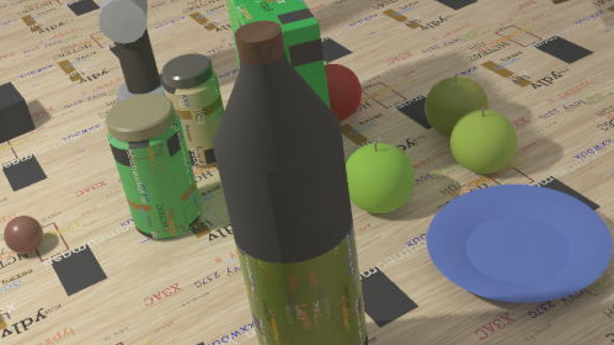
**Question:** Distance of the jar located at 195,104 from the lens? Report lengths in inches.
**Answer:** about 36.0 inches

**Question:** So how far away from us is the point at 156,144 in this picture? Report lengths in inches.
**Answer:** about 31.5 inches

**Question:** Check whether the distance from the camera to the point at 315,228 is below 16 inches. Write 1 for yes and 0 for no.
**Answer:** 0

**Question:** How far back from the lens is the point at 539,187? Report lengths in inches.
**Answer:** about 32.9 inches

**Question:** Can you see whether the point at 505,224 or the point at 156,16 is farther from the camera?
**Answer:** the point at 156,16

**Question:** the depth at the point at 478,12? Report lengths in inches.
**Answer:** about 46.9 inches

**Question:** Distance of the point at 126,93 from camera < 20 inches? Write 1 for yes and 0 for no.
**Answer:** 0

